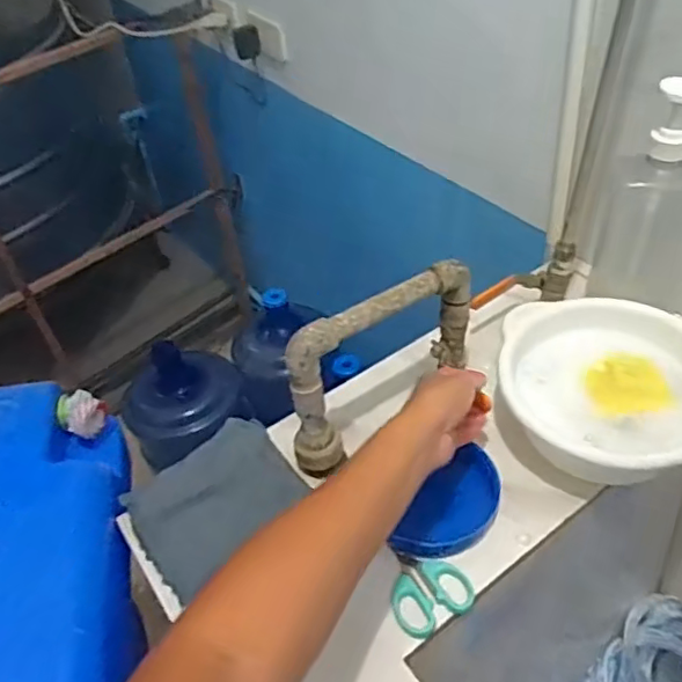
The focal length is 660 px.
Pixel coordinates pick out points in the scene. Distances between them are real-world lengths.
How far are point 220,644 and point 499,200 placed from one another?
844 millimetres

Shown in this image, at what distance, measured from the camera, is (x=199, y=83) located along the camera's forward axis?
1.663 m

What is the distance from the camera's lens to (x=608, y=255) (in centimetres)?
69.1

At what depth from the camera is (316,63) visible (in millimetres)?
1302

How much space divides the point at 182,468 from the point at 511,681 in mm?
521

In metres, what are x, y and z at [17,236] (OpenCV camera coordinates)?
(-0.782, -0.253, 1.662)

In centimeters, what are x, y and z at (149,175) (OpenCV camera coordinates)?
(-68.6, -59.8, 243.9)

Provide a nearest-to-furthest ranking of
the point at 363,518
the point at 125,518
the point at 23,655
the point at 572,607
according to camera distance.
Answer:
1. the point at 363,518
2. the point at 23,655
3. the point at 125,518
4. the point at 572,607

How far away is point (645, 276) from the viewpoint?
0.689 metres

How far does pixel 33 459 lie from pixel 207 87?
1276 mm

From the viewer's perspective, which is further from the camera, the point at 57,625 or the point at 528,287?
the point at 528,287

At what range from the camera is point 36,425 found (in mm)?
655

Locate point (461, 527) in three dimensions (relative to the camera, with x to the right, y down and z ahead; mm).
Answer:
(108, 167, 587)

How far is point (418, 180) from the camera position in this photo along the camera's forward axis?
1200mm

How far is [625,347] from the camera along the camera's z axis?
24.70 inches

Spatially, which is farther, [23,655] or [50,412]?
[50,412]

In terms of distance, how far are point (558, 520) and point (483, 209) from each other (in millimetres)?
606

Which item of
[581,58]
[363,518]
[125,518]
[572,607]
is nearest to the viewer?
[363,518]

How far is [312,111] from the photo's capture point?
53.56 inches

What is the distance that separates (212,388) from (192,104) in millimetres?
755

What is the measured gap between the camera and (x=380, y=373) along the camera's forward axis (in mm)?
731

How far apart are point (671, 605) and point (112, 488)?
69.0 cm

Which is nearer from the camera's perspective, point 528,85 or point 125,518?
point 125,518
